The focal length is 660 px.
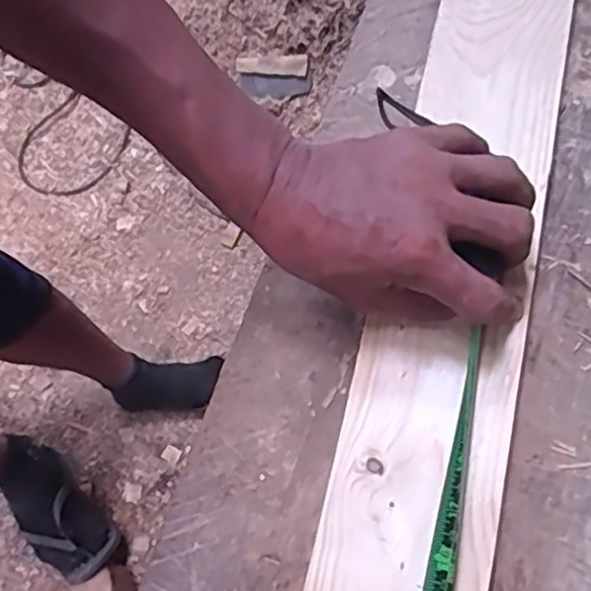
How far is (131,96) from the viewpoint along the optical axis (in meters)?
0.339

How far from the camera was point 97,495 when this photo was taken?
43.94 inches

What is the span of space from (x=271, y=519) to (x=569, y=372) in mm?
204

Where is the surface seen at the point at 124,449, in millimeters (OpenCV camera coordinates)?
(-295, 274, 1161)

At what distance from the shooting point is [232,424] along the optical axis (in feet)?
1.358

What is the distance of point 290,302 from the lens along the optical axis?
444 mm

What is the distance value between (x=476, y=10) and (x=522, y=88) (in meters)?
0.079

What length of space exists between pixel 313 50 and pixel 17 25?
3.473 ft

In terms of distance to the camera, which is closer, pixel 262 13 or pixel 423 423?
pixel 423 423

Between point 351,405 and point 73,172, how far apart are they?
118.9cm

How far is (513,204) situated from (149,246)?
106.5cm

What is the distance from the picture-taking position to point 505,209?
1.129 feet

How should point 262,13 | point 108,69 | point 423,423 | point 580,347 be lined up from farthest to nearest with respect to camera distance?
1. point 262,13
2. point 580,347
3. point 423,423
4. point 108,69

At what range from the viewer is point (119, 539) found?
108.8cm

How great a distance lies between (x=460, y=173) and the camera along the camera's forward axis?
1.148 feet

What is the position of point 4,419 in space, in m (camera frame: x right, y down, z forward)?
(-0.508, 0.223, 1.189)

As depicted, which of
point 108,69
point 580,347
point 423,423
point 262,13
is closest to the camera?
point 108,69

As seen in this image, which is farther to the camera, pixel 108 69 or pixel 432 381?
pixel 432 381

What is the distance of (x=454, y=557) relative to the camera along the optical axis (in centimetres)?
33.0

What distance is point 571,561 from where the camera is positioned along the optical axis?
348 millimetres

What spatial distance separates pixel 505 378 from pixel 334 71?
3.530 feet

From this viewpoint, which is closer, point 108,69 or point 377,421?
point 108,69

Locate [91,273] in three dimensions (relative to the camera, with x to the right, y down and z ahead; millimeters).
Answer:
(-390, -36, 1320)
